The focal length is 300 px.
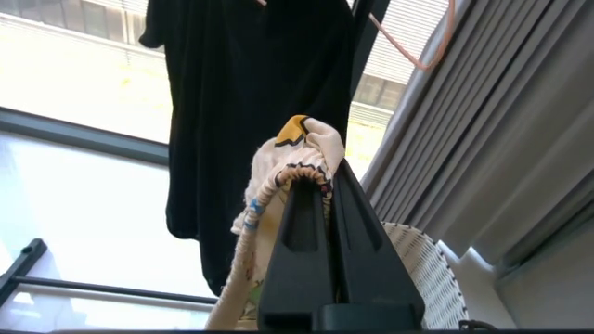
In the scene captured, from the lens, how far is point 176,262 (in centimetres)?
131.0

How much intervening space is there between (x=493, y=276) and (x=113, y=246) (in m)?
2.041

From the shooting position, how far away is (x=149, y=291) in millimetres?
1170

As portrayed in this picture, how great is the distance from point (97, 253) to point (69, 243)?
0.134 m

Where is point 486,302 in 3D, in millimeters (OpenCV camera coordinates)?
(1042, 738, 1603)

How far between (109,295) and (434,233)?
5.045 feet

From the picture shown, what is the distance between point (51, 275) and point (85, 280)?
0.128m

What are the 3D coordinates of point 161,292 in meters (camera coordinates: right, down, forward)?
(-0.536, 0.500, 1.179)

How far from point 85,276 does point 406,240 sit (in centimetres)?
124.8

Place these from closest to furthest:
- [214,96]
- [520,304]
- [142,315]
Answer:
[214,96] < [142,315] < [520,304]

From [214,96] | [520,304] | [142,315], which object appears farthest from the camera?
[520,304]

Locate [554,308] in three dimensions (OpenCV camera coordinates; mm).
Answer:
(1242, 677, 1409)

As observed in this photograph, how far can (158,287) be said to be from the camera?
1204mm

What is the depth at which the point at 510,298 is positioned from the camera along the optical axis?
1.606m

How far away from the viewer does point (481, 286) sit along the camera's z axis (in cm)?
168.8

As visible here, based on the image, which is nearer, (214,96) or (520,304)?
(214,96)

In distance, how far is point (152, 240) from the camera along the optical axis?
136.3 centimetres

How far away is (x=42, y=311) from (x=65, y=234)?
33.6 centimetres

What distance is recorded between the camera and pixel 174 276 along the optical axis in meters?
1.255

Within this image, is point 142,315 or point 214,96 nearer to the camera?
point 214,96

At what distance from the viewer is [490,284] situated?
5.637ft

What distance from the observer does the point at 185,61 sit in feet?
2.616
